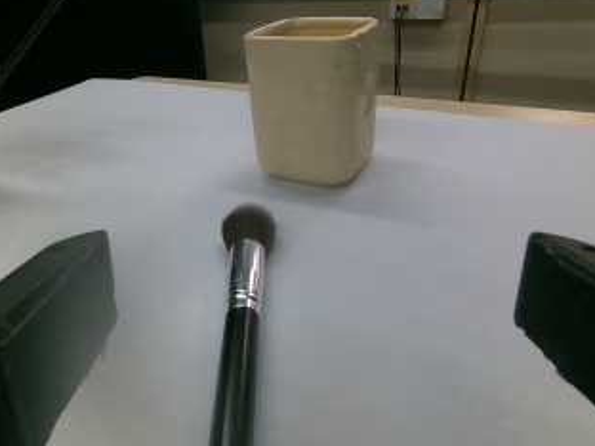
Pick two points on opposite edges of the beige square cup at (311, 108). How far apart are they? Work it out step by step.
Physical size: about 13.4 cm
Edges: (311, 18), (311, 183)
Size in pixels = 183 - 18 = 165 px
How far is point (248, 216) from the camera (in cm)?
24.6
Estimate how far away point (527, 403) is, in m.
0.163
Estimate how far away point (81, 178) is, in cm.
37.0
